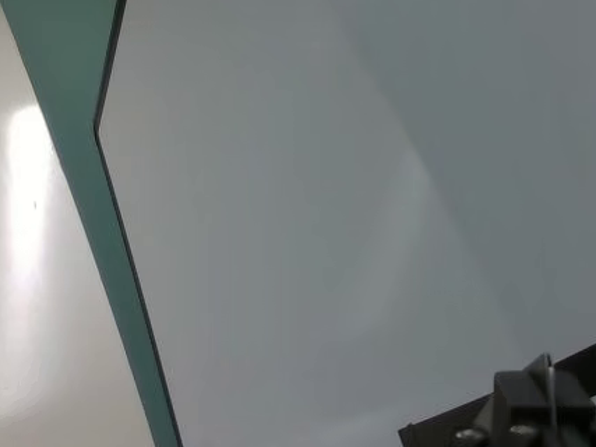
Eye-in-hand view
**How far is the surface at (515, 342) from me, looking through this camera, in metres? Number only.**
0.330

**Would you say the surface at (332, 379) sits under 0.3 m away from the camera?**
No.

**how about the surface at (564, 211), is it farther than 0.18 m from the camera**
Yes.

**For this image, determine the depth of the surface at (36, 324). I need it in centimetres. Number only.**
132.5

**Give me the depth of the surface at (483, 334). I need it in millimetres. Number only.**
348

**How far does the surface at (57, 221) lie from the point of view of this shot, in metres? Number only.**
1.460

